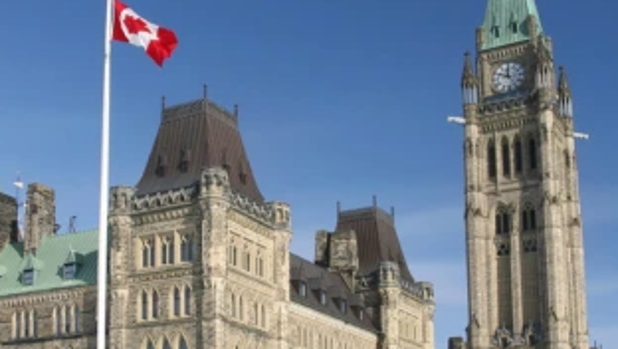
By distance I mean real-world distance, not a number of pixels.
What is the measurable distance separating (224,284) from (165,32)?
28.8 metres

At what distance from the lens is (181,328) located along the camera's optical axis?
218 ft

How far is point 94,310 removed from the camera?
69.6m

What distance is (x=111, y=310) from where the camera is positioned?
6836 centimetres

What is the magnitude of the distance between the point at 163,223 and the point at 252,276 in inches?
227

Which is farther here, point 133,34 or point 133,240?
point 133,240

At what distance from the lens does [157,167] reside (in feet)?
235

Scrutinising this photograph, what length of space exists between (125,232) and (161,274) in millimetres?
3282

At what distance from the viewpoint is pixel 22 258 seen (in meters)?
78.0

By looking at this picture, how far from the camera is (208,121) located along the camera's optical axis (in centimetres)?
7174

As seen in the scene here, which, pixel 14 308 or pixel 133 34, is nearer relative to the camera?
pixel 133 34

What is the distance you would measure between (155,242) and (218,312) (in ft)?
19.1

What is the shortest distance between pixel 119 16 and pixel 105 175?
5.06 meters

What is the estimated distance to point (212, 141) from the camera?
233 feet

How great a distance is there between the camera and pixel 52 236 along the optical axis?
78.1m

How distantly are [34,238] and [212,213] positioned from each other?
17.8 m

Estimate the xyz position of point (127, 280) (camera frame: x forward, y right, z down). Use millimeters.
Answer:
(68556, -9682, 5657)

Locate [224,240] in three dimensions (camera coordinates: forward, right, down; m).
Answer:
(66.48, -4.35, 3.43)

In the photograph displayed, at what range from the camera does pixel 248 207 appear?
7006cm

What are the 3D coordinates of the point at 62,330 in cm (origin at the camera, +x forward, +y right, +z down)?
(7113, -1370, 863)
